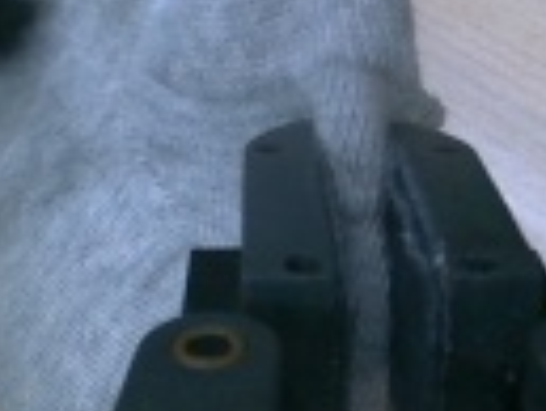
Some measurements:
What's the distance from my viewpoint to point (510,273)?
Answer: The camera is 2.8 inches from point (510,273).
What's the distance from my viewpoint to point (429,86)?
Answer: The camera is 5.5 inches from point (429,86).
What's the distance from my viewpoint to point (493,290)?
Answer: The camera is 2.8 inches from point (493,290).
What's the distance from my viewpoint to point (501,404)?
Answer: The camera is 2.9 inches from point (501,404).
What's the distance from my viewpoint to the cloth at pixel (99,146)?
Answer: The camera is 5.0 inches from the cloth at pixel (99,146).
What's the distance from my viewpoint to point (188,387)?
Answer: The camera is 2.5 inches from point (188,387).
